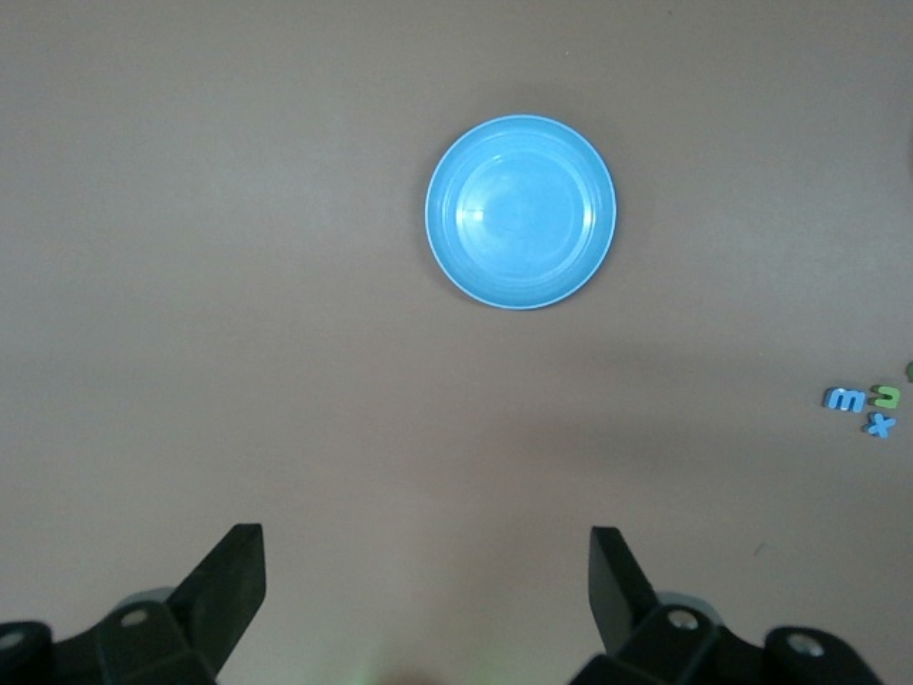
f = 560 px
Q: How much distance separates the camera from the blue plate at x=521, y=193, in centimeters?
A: Roughly 59.7 centimeters.
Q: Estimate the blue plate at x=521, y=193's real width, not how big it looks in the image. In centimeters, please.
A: About 19.9 centimeters.
